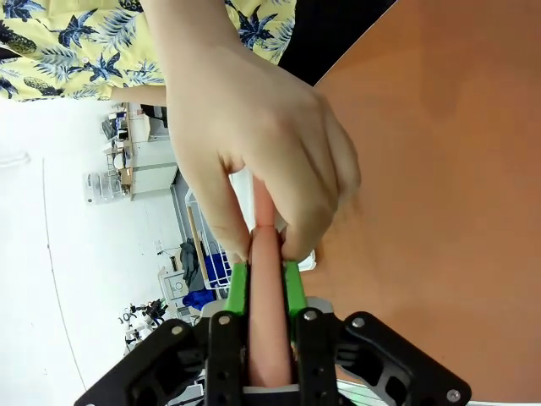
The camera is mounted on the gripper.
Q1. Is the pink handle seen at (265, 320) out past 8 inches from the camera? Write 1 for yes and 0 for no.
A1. 0

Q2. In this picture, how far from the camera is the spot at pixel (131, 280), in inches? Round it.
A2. 193 inches

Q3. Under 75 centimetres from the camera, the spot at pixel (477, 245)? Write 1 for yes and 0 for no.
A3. 1

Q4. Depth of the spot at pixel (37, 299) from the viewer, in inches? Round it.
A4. 158 inches

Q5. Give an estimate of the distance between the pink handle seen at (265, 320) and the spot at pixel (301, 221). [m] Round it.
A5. 0.07 metres

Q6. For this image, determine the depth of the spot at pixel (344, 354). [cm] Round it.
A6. 10 centimetres

